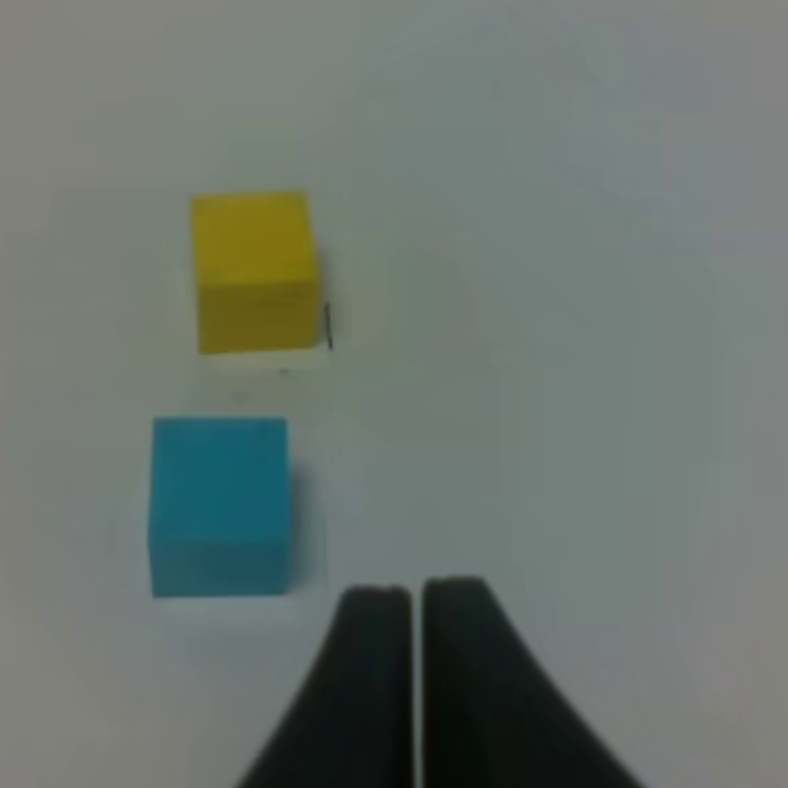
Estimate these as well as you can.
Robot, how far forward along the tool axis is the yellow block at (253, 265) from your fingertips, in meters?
~0.281m

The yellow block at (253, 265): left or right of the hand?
left

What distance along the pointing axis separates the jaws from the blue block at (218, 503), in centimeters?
~20.7cm

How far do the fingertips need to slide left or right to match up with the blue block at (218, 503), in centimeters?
left: 4.3cm

